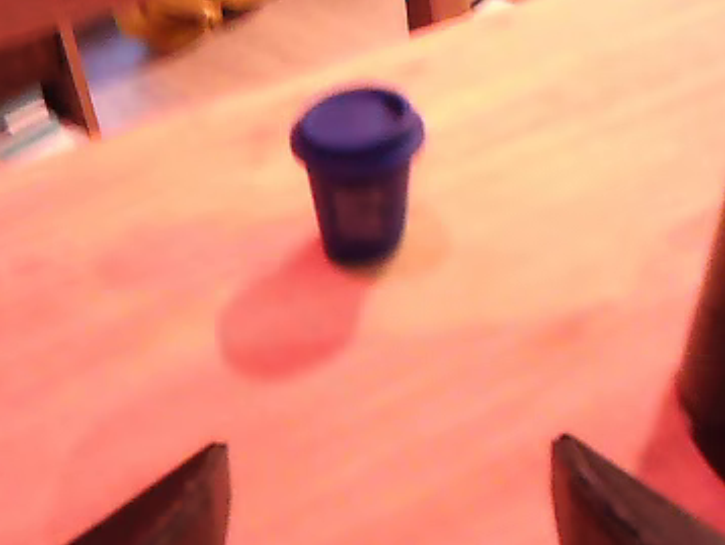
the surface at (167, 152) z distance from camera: 12.0 in
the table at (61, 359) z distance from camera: 9.4 in
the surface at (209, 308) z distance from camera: 9.9 in
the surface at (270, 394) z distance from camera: 9.0 in
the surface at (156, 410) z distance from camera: 8.9 in
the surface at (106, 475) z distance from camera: 8.4 in
